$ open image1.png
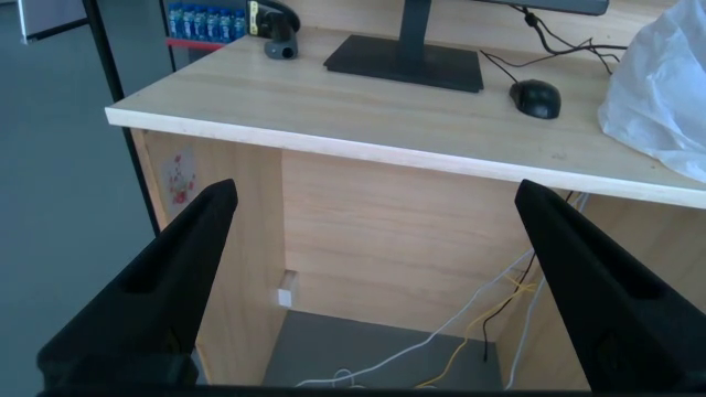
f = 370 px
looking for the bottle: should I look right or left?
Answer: left
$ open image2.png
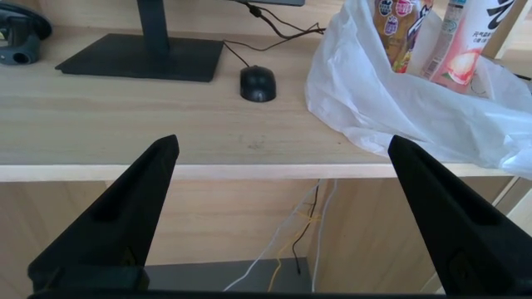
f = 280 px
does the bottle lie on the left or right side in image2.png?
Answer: right
